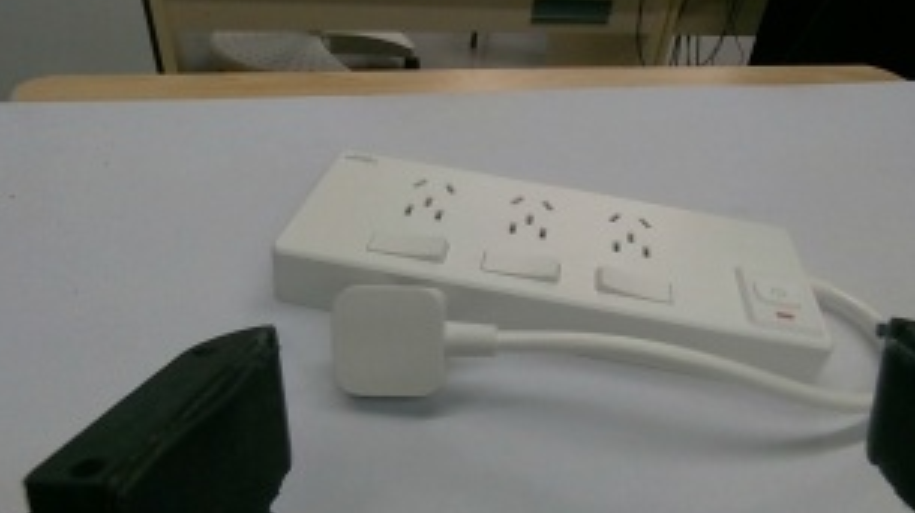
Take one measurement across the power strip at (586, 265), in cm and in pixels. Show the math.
Actual size ≈ 21.1 cm
Edges: (290, 223), (815, 299)
Size in pixels = sqrt((815 - 290)^2 + (299 - 223)^2) = 530 px
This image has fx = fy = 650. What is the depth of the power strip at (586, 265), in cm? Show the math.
Distance = focal length * actual size / size in pixels = 650 * 21.1 / 530 = 25.9 cm
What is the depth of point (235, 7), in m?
1.291
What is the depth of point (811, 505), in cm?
21.3
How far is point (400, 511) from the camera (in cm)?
19.2
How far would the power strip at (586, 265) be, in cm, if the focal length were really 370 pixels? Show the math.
Distance = focal length * actual size / size in pixels = 370 * 21.1 / 530 = 14.7 cm
